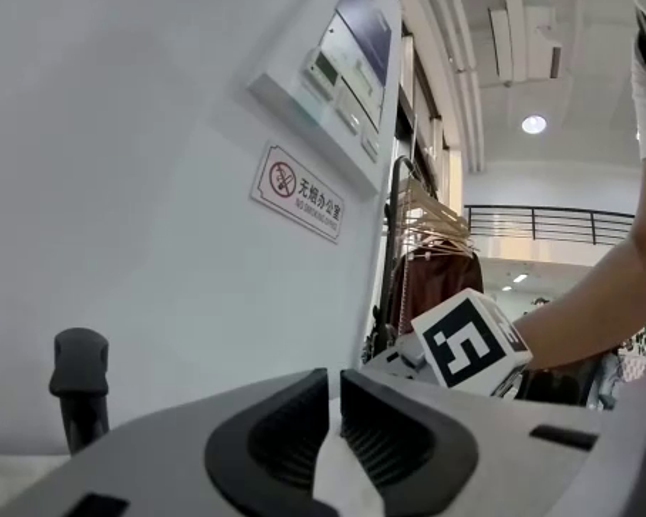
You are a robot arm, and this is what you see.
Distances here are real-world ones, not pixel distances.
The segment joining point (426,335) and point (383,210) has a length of 519 mm.
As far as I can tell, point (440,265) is 1091 mm from the camera.
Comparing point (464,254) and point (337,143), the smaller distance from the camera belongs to point (337,143).
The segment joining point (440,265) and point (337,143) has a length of 954 mm.
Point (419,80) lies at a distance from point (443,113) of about 1060 mm.
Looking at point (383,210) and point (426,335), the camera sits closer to point (426,335).
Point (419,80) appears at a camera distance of 2685 mm.
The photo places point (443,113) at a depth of 3374 mm.
